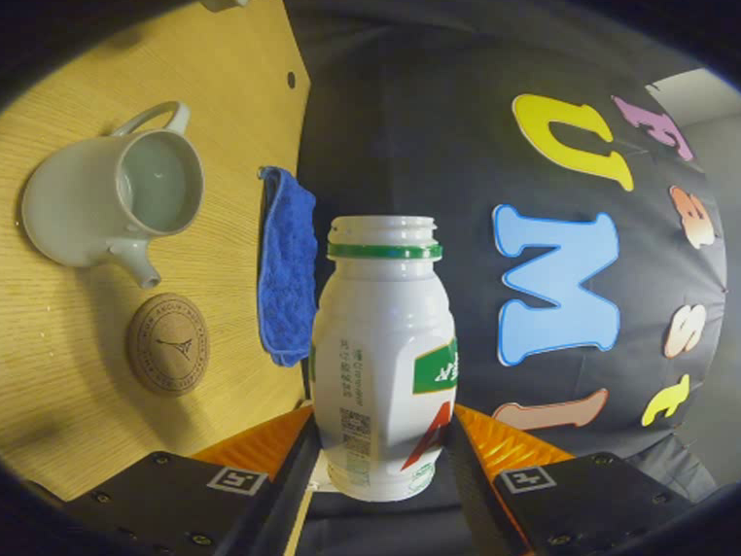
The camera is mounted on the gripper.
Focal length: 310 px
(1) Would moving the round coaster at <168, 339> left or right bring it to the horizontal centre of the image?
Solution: Right
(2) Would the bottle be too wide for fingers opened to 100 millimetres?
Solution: No
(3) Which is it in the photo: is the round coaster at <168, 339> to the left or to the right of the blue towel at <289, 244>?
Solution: Left
